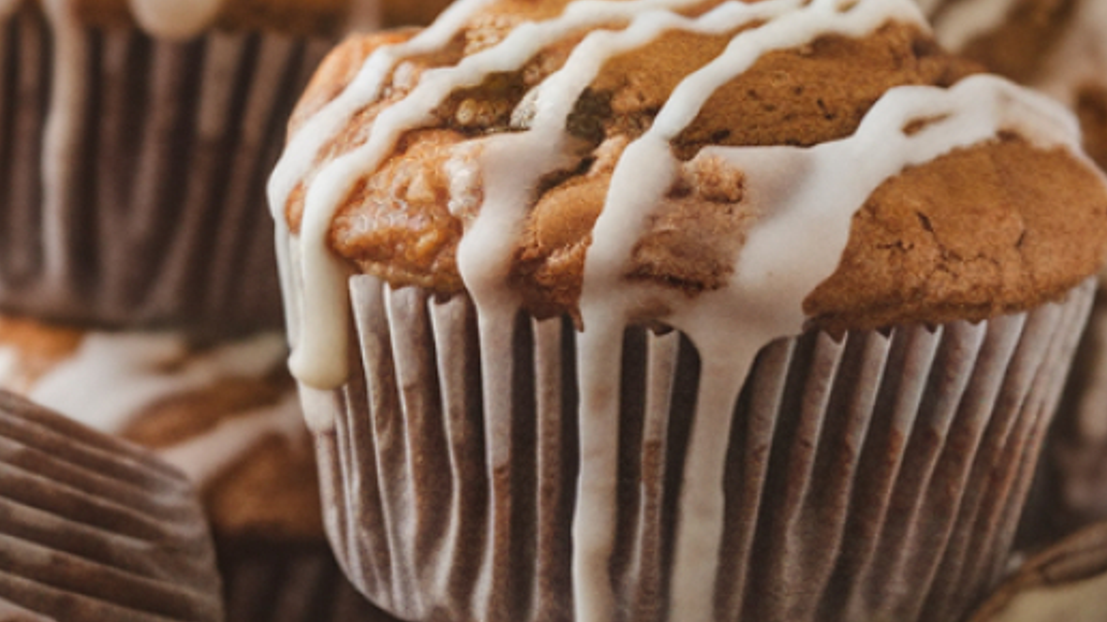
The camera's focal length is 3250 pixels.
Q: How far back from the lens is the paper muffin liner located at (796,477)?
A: 29.4 centimeters
